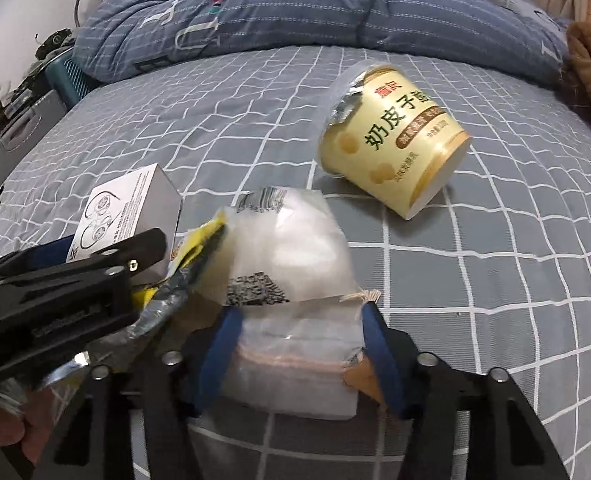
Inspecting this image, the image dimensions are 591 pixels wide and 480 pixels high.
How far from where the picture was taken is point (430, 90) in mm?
307

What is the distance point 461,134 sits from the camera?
107 mm

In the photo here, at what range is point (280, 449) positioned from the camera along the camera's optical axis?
0.285ft

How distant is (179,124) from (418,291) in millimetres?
318

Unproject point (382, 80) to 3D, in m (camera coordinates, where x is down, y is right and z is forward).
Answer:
(-0.085, 0.045, 0.114)

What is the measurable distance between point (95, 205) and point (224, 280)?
12.8 cm

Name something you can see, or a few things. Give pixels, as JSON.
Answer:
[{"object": "clear plastic bag", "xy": [292, 281]}]

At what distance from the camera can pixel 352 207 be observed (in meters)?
0.16

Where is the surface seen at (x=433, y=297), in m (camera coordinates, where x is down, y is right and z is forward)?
(0.030, 0.073, 0.122)

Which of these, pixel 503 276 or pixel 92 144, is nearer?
pixel 503 276

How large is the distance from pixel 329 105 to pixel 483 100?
35.9cm

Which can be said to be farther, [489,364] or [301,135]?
[301,135]

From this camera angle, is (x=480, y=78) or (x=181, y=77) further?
(x=181, y=77)

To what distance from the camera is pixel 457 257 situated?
0.13 m

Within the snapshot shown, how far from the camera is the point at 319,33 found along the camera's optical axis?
45.6cm

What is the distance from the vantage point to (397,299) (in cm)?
12.5

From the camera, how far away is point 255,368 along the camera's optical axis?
0.310 feet

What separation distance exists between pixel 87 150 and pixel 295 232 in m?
0.42
